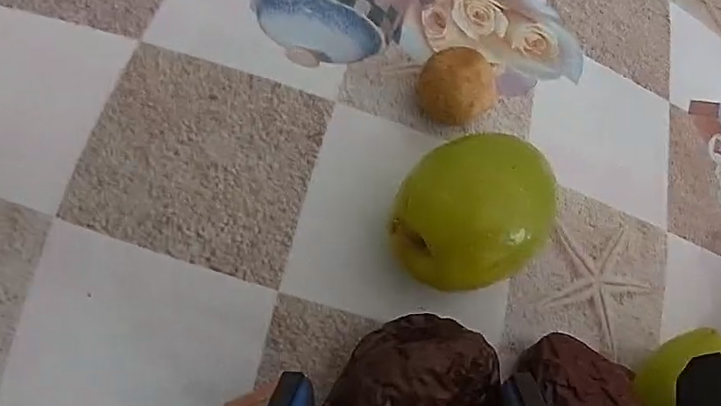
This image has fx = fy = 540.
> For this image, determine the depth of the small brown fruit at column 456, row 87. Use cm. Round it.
Looks like 15 cm.
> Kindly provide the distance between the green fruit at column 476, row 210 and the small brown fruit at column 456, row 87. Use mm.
Best guess: 46 mm.
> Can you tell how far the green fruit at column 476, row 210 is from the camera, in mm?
The camera is 123 mm from the green fruit at column 476, row 210.
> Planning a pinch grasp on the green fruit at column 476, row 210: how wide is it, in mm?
I'd put it at 41 mm.
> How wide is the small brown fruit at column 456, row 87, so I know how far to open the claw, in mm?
Close to 24 mm.
